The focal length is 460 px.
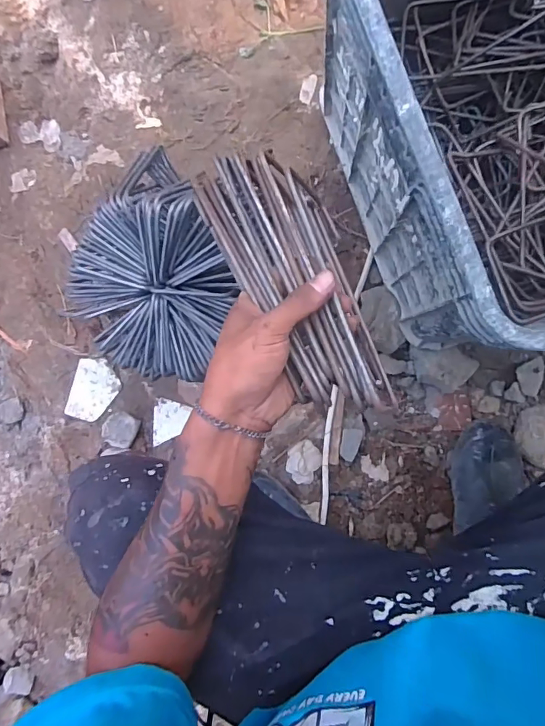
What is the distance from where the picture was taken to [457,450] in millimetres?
659

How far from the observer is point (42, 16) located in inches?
30.46

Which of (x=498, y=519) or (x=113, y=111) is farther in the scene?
(x=113, y=111)

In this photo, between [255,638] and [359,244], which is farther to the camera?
[359,244]

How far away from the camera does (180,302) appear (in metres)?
0.511

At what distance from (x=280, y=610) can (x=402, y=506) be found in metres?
0.334

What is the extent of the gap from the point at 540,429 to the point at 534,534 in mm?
309

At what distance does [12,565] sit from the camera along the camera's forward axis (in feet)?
2.580

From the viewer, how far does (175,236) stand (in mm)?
491

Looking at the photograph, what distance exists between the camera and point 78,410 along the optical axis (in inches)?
30.25

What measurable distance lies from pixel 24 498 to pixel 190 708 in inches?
24.03

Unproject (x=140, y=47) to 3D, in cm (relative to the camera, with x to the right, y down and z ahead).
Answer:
(-20.8, -49.9, 72.4)

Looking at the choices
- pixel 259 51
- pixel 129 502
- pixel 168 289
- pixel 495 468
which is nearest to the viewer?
pixel 129 502

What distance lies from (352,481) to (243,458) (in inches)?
16.33

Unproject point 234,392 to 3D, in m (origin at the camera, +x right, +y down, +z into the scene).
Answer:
(-0.024, 0.019, 0.291)

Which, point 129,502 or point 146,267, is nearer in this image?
point 129,502

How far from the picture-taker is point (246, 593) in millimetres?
393

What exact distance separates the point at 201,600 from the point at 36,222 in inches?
27.33

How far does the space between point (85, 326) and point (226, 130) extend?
15.58 inches

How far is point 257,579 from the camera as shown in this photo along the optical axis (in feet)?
1.310

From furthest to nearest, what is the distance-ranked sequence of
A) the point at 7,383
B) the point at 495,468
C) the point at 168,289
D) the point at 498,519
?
the point at 7,383 → the point at 495,468 → the point at 168,289 → the point at 498,519

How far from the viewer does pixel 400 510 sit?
0.671m

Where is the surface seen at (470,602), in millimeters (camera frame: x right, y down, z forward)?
(164, 199, 380)
